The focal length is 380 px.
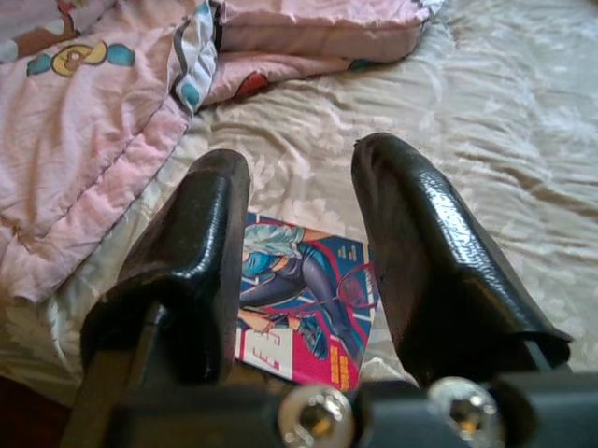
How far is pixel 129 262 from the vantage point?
0.076 m

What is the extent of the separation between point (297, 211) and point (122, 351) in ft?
1.146

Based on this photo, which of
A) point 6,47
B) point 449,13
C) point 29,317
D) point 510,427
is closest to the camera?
point 510,427

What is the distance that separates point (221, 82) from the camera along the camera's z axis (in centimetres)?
52.0

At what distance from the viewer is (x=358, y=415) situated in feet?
0.183

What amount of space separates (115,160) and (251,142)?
164mm

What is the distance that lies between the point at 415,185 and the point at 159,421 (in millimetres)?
57

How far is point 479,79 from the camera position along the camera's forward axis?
596 mm

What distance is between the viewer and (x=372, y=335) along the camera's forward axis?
32.0 centimetres

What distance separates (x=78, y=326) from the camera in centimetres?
35.2

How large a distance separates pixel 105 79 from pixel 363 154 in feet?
1.540

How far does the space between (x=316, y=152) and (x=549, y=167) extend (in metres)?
0.305

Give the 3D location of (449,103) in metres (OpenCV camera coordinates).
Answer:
(0.230, -0.178, 0.554)

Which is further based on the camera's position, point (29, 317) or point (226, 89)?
point (226, 89)

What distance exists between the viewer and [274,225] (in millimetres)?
385

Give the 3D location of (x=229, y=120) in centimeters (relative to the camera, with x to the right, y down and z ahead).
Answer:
(-9.2, -13.8, 51.0)

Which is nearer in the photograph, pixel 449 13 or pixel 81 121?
pixel 81 121

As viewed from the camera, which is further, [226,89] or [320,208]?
[226,89]

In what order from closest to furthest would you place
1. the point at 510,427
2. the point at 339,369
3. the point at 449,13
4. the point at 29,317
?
the point at 510,427
the point at 339,369
the point at 29,317
the point at 449,13

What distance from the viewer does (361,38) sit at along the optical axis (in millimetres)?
567

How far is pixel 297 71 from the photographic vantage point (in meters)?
0.559

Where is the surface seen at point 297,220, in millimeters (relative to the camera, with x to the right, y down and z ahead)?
(1, -1, 405)

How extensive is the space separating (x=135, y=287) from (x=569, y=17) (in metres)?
0.984
